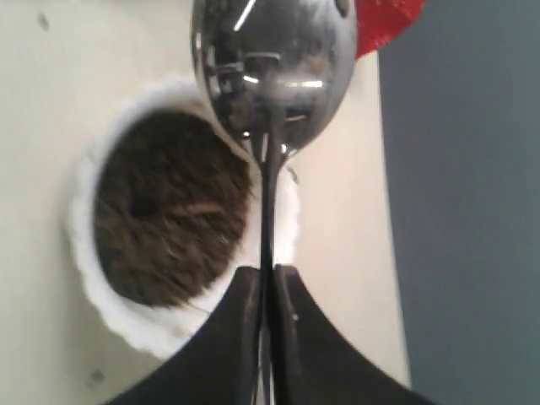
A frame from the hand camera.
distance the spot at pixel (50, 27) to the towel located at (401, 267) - towel not found
measured depth of the spot at pixel (197, 197) - 231 millimetres
less depth (the spot at pixel (22, 148) vs the spot at pixel (380, 248)) - the spot at pixel (22, 148)
silver spoon pixel - (274, 68)
